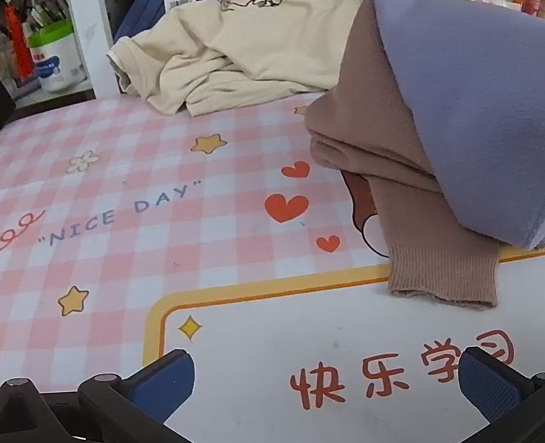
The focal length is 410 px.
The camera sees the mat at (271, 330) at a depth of 9.3 in.
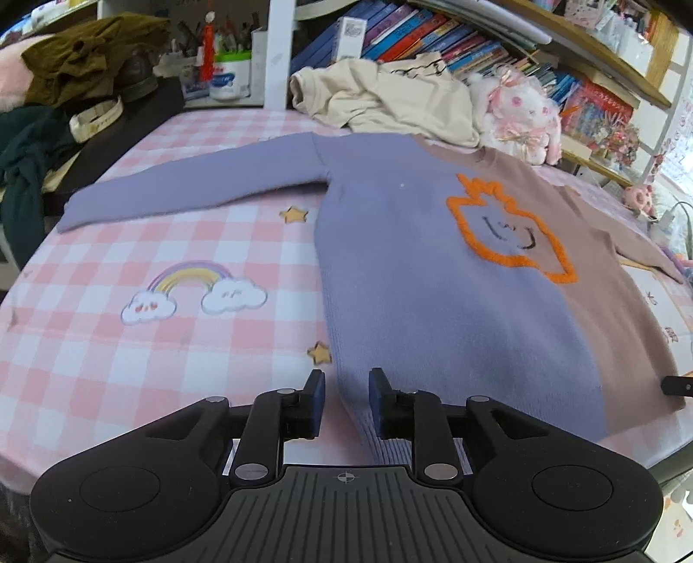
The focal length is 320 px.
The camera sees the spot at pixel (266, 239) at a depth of 9.8 in.
